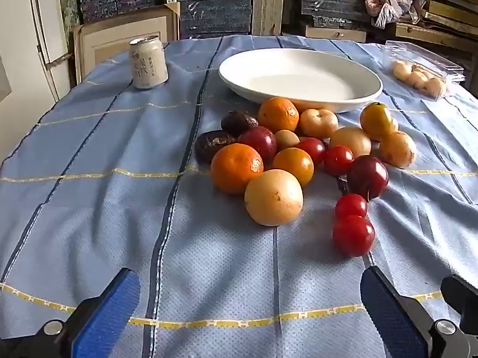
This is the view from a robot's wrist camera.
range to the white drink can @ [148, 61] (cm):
40.7
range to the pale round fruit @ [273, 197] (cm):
20.3
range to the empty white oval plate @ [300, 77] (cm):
44.6
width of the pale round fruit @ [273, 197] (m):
0.046
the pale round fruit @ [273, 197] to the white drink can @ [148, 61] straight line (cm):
35.8
